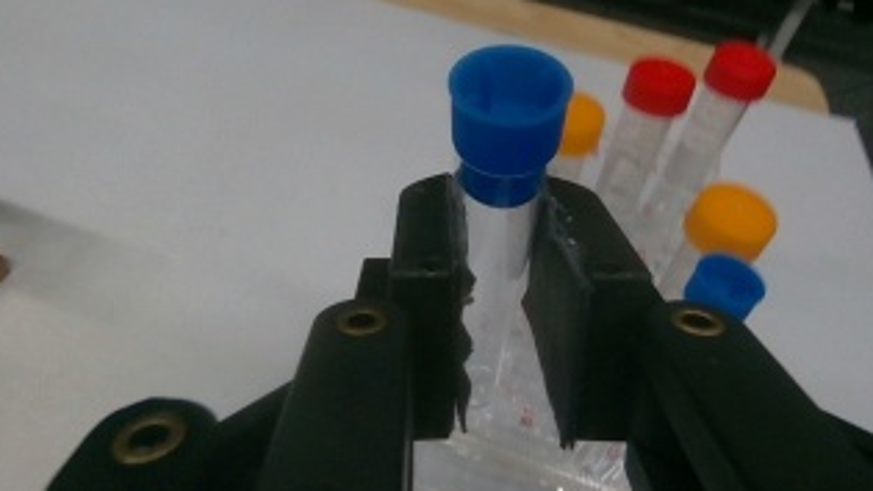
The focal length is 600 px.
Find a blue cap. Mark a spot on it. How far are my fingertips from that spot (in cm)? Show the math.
Where the fingertips would meet: at (481, 231), depth ≈ 11.2 cm
Blue cap: at (508, 126), depth ≈ 6.7 cm
Ahead = object depth − fingertip depth = 6.7 − 11.2 = -4.5 cm
Right of the fingertips ≈ -0.1 cm
Down from the fingertips ≈ -1.4 cm
Total distance = √(ahead² + right² + down²) = √((-4.5)² + (-0.1)² + (-1.4)²) = 4.7 cm
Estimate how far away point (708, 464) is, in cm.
5.5
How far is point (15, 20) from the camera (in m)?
0.395
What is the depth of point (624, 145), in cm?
20.5
